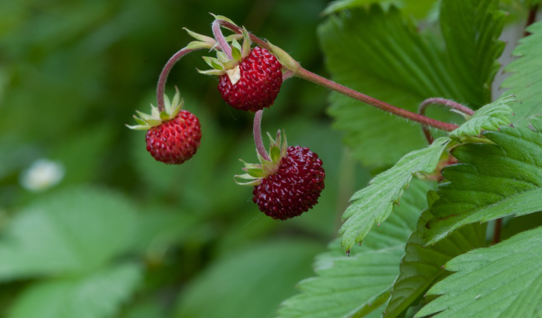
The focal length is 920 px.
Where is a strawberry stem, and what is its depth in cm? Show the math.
Location: (347, 90)
Endpoints: (213, 23), (453, 130)
Apparent size = sqrt((453 - 213)^2 + (130 - 23)^2) = 263 px
True size: about 4.0 cm
Distance from the camera = focal length * true size / apparent size = 920 * 4.0 / 263 = 14.0 cm
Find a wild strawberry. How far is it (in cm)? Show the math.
Location: (287, 180)
Endpoints: (253, 200), (321, 161)
Apparent size = sqrt((321 - 253)^2 + (200 - 161)^2) = 78 px
True size: about 1.3 cm
Distance from the camera = focal length * true size / apparent size = 920 * 1.3 / 78 = 15.3 cm
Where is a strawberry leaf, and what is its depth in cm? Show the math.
Location: (386, 192)
Endpoints: (341, 241), (445, 137)
Apparent size = sqrt((445 - 341)^2 + (241 - 137)^2) = 147 px
True size: about 2.1 cm
Distance from the camera = focal length * true size / apparent size = 920 * 2.1 / 147 = 13.1 cm
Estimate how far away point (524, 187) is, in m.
0.13
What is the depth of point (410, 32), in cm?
18.6
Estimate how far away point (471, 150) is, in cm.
13.6
